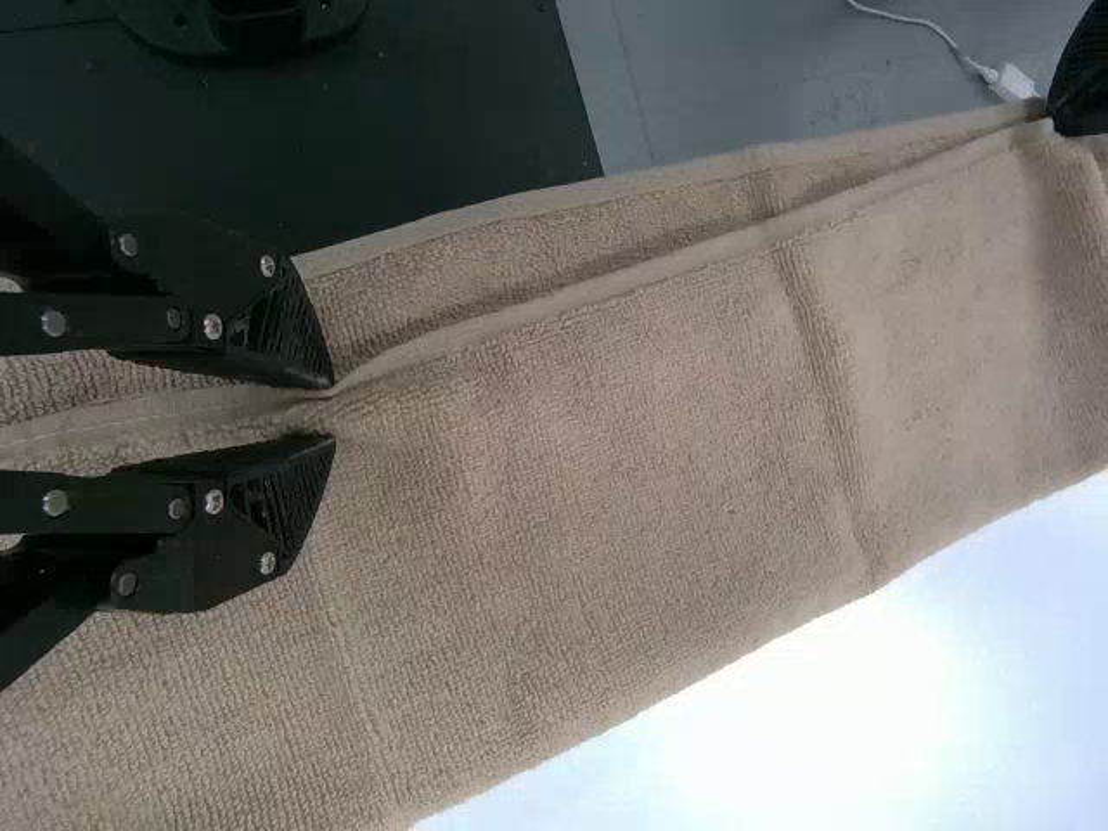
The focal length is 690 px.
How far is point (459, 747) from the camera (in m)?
0.210
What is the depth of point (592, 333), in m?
0.223
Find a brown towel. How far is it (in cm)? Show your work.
Location: (651, 414)
Endpoints: (471, 210), (622, 718)
Apparent size = sqrt((622 - 471)^2 + (718 - 210)^2) = 530 px
Real size ≈ 17.5 cm
Distance = focal length * real size / apparent size = 690 * 17.5 / 530 = 22.8 cm
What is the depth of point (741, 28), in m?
1.165
